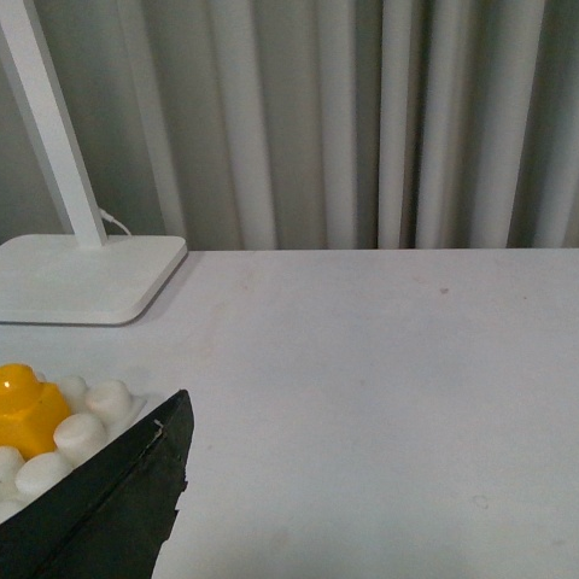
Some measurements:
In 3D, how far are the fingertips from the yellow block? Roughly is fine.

Around 0.26 meters

